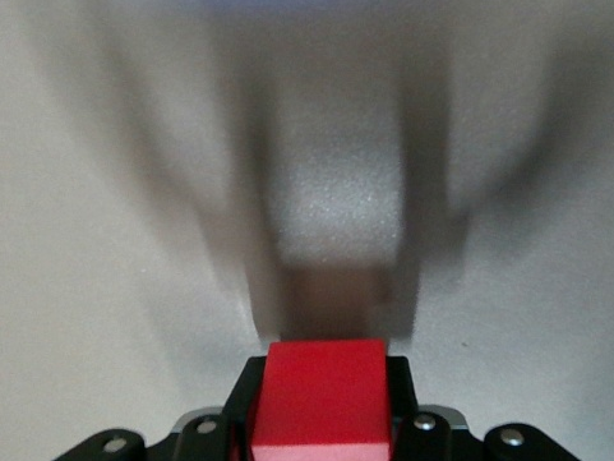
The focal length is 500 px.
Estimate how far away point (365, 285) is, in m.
0.16
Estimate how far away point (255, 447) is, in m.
0.12
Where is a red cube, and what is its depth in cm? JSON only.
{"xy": [324, 408], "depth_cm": 13.1}
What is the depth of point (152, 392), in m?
0.20
